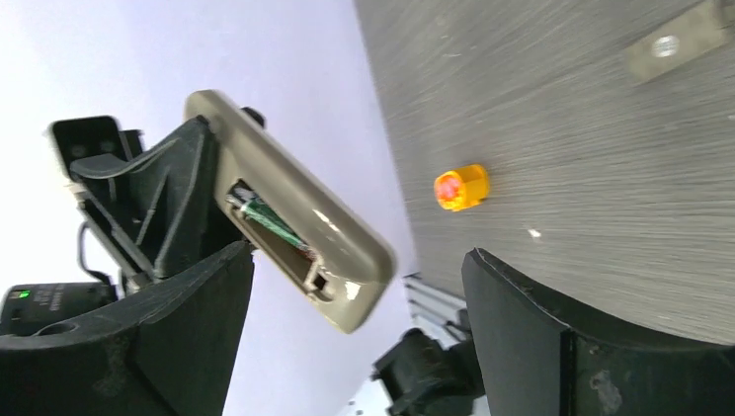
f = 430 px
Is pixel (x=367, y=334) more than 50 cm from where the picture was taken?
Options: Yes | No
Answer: Yes
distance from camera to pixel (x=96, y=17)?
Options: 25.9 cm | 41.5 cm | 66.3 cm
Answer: 66.3 cm
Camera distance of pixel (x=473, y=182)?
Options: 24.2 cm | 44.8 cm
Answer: 44.8 cm
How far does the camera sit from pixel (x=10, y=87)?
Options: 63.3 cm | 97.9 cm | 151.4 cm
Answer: 63.3 cm
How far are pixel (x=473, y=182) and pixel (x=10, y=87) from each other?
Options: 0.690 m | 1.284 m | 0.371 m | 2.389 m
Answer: 0.690 m
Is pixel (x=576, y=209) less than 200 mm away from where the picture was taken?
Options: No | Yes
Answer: No
